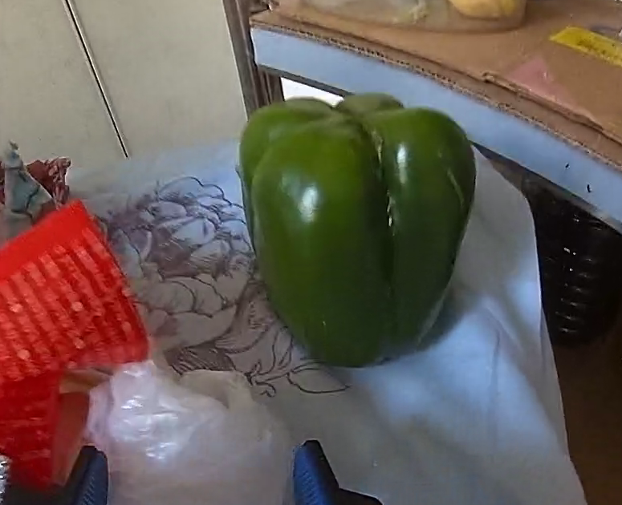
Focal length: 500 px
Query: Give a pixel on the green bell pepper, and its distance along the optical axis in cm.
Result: (359, 234), 13.1 cm
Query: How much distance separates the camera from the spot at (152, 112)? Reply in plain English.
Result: 86.5 cm.
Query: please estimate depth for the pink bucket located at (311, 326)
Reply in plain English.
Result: This image doesn't seem to have a pink bucket in it.
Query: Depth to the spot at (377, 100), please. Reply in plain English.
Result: Maybe 16.2 cm.
